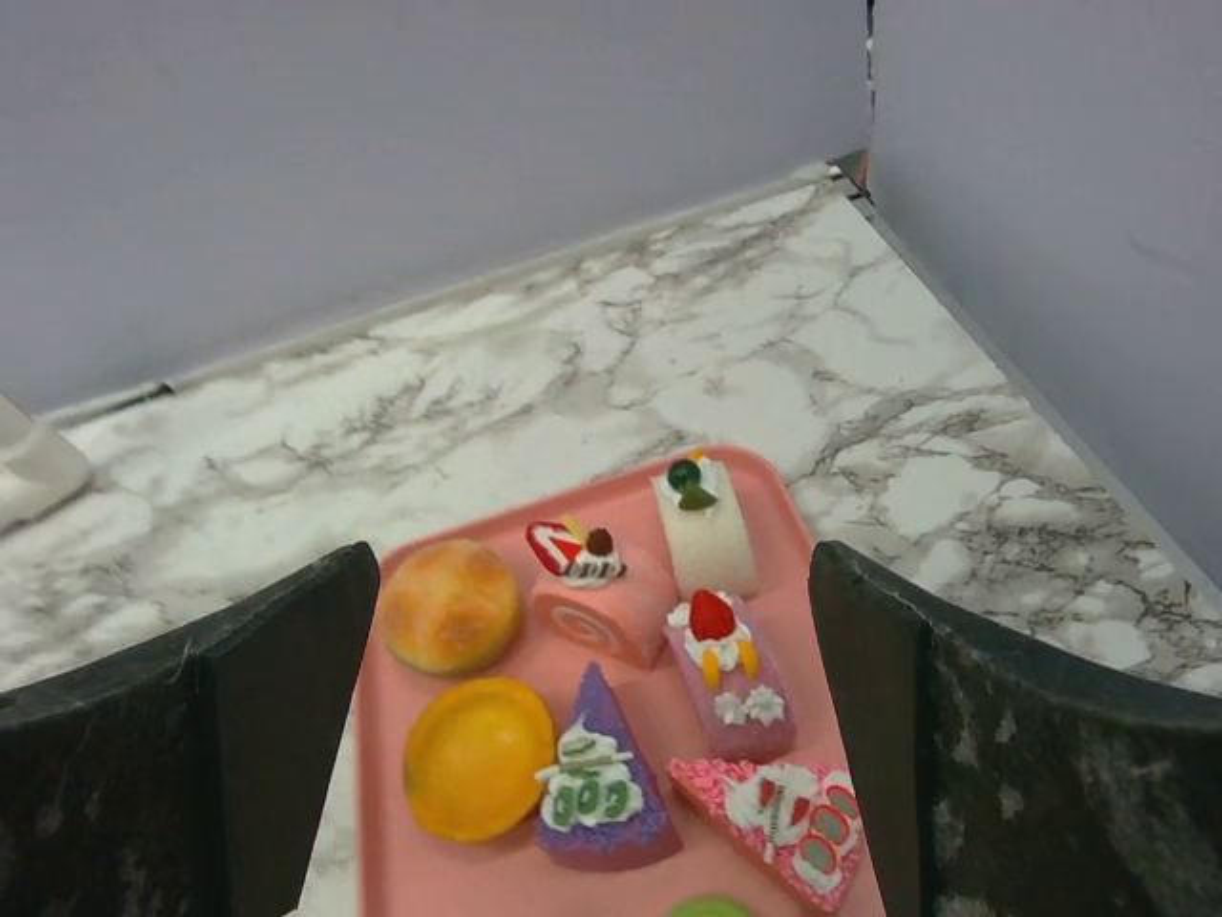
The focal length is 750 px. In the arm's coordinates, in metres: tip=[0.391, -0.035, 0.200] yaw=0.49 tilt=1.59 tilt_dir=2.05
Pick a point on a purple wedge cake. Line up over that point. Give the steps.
Purple wedge cake: pixel (604, 820)
Spot straight below the gripper: (693, 828)
Gap right in the picture ≈ -0.027 m
Gap up in the picture ≈ -0.005 m
Picture right, in the arm's axes = (cos(yaw), sin(yaw)) = (cos(0.49), sin(0.49)) = (0.882, 0.471)
Picture up, in the arm's axes = (-sin(yaw), cos(yaw)) = (-0.471, 0.882)
Move = gap right × picture right + gap up × picture up = -0.027 × (0.882, 0.471) + (-0.005) × (-0.471, 0.882) = (-0.021, -0.017) m
Target = tip + move = (0.391, -0.035) + (-0.021, -0.017) = (0.370, -0.052) m
Length of the move = √((-0.021)² + (-0.017)²) = 0.027 m
Lined up already (within 0.02 m)? 0.027 ≥ 0.02, so no
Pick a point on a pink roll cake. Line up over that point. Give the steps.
Pink roll cake: pixel (728, 663)
Spot straight below the gripper: (693, 828)
Gap right in the picture ≈ 0.022 m
Gap up in the picture ≈ 0.041 m
Picture right, in the arm's axes = (cos(yaw), sin(yaw)) = (cos(0.49), sin(0.49)) = (0.882, 0.471)
Picture up, in the arm's axes = (-sin(yaw), cos(yaw)) = (-0.471, 0.882)
Move = gap right × picture right + gap up × picture up = 0.022 × (0.882, 0.471) + 0.041 × (-0.471, 0.882) = (0.000, 0.047) m
Target = tip + move = (0.391, -0.035) + (0.000, 0.047) = (0.391, 0.012) m
Length of the move = √(0.000² + 0.047²) = 0.047 m
Lined up already (within 0.02 m)? 0.047 ≥ 0.02, so no
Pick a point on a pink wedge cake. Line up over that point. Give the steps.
Pink wedge cake: pixel (791, 816)
Spot straight below the gripper: (693, 828)
Gap right in the picture ≈ 0.036 m
Gap up in the picture ≈ -0.008 m
Picture right, in the arm's axes = (cos(yaw), sin(yaw)) = (cos(0.49), sin(0.49)) = (0.882, 0.471)
Picture up, in the arm's axes = (-sin(yaw), cos(yaw)) = (-0.471, 0.882)
Move = gap right × picture right + gap up × picture up = 0.036 × (0.882, 0.471) + (-0.008) × (-0.471, 0.882) = (0.036, 0.010) m
Target = tip + move = (0.391, -0.035) + (0.036, 0.010) = (0.427, -0.025) m
Length of the move = √(0.036² + 0.010²) = 0.037 m
Lined up already (within 0.02 m)? 0.037 ≥ 0.02, so no
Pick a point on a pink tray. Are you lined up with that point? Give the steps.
Pink tray: pixel (417, 874)
Spot straight below the gripper: (693, 828)
Gap right in the picture ≈ -0.111 m
Gap up in the picture ≈ -0.010 m
Picture right, in the arm's axes = (cos(yaw), sin(yaw)) = (cos(0.49), sin(0.49)) = (0.882, 0.471)
Picture up, in the arm's axes = (-sin(yaw), cos(yaw)) = (-0.471, 0.882)
Move = gap right × picture right + gap up × picture up = -0.111 × (0.882, 0.471) + (-0.010) × (-0.471, 0.882) = (-0.093, -0.061) m
Target = tip + move = (0.391, -0.035) + (-0.093, -0.061) = (0.298, -0.096) m
Length of the move = √((-0.093)² + (-0.061)²) = 0.111 m
Lined up (within 0.02 m)? 0.111 ≥ 0.02, so no
